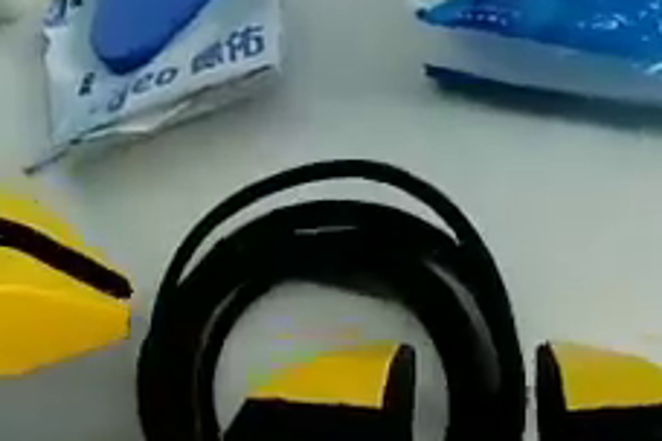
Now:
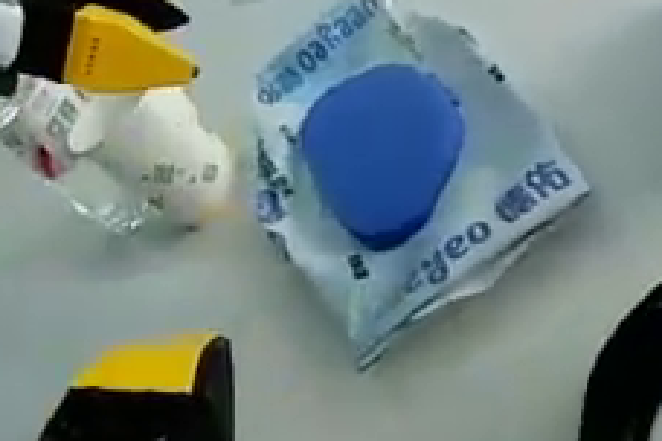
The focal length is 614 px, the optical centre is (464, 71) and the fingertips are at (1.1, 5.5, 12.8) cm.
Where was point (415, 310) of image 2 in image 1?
[86, 131]
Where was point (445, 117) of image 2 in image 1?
out of view
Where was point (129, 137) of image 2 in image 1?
out of view
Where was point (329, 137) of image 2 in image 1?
out of view
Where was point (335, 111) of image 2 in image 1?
out of view
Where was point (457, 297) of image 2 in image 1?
[124, 130]
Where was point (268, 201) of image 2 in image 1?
[58, 7]
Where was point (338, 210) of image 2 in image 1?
[92, 27]
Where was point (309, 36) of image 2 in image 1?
out of view
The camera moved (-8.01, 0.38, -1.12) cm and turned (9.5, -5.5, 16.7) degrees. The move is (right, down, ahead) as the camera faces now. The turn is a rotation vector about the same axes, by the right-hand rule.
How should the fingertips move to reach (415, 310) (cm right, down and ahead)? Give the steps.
Match in image 1: (86, 131)
Lens distortion: too large to triangulate
Depth ≈ 20.1 cm
Right of the camera ≈ -1.7 cm
Down from the camera ≈ 8.3 cm
Offset = (right, down, depth) − fingertips = (-1.7, 8.3, 20.1) − (1.1, 5.5, 12.8) = (-2.8, 2.8, 7.3) cm
Between the fingers? no
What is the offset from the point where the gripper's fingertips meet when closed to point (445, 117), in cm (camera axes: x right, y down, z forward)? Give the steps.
Match in image 1: out of view, so can't triangulate
Depth ≈ 27.0 cm
Right of the camera = (x − centre x) × depth / focal length = (445 − 464) × 27.0 / 614 = -0.8 cm
Down from the camera = (y − centre y) × depth / focal length = (117 − 71) × 27.0 / 614 = 2.0 cm
Offset = (right, down, depth) − fingertips = (-0.8, 2.0, 27.0) − (1.1, 5.5, 12.8) = (-1.9, -3.5, 14.2) cm
Between the fingers? no
